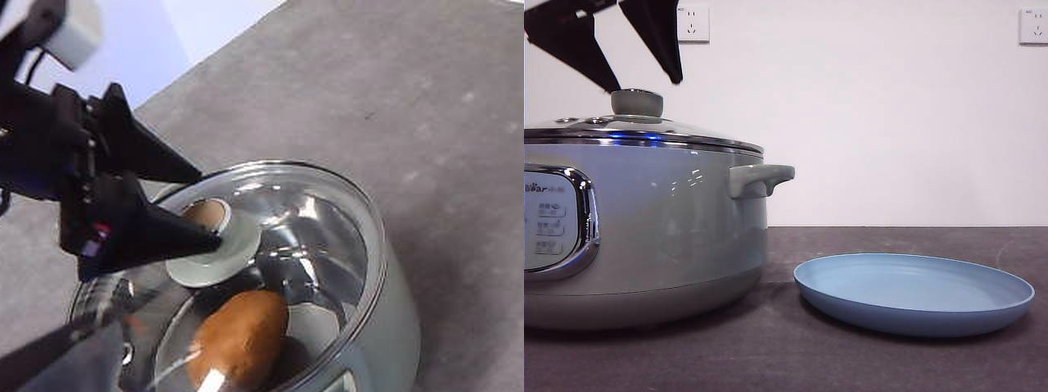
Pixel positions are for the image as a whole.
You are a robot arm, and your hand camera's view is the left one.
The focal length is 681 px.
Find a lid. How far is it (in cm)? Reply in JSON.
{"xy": [303, 230], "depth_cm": 58.0}
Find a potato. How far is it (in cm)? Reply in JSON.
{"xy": [238, 337], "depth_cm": 49.3}
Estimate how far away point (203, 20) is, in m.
1.531
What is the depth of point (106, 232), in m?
0.400
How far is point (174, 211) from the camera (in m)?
0.561
